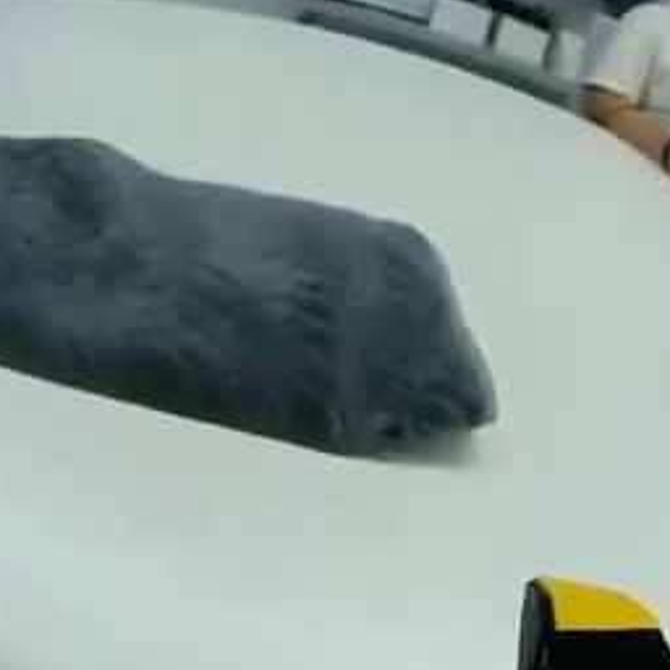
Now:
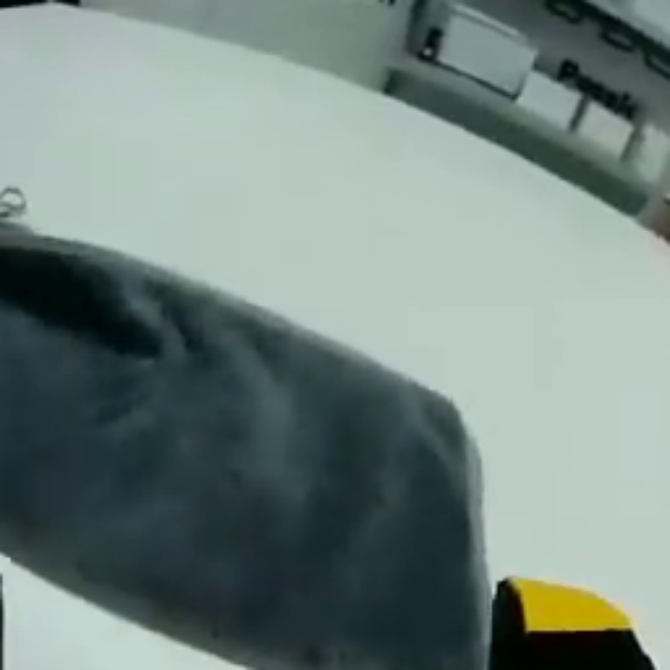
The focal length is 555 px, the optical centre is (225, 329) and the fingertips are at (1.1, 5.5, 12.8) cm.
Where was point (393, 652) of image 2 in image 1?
[393, 404]
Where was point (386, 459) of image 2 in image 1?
[352, 261]
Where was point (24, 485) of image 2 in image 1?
[12, 306]
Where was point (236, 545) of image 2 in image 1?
[224, 335]
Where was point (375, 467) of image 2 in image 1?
[343, 267]
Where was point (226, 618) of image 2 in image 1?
[223, 391]
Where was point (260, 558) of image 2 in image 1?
[250, 347]
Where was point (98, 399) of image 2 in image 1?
[69, 235]
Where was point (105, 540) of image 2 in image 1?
[96, 337]
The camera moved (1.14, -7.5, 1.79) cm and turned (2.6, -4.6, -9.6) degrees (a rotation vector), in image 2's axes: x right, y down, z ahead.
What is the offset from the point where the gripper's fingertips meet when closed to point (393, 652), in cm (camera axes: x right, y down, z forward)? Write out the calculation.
In image 1: (393, 404)
Lens distortion: too large to triangulate
Estimated depth: about 17.9 cm
Right of the camera: about 6.4 cm
Down from the camera: about 12.4 cm
From the fingertips = (right, down, depth) - fingertips = (6.4, 12.4, 17.9) - (1.1, 5.5, 12.8) = (5.3, 6.9, 5.1) cm
Between the fingers? no
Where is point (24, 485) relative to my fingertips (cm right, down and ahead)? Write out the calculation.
In image 1: (12, 306)
Lens distortion: too large to triangulate
Estimated depth: about 20.6 cm
Right of the camera: about -8.1 cm
Down from the camera: about 6.3 cm
From the fingertips = (right, down, depth) - fingertips = (-8.1, 6.3, 20.6) - (1.1, 5.5, 12.8) = (-9.2, 0.8, 7.8) cm
Between the fingers? no
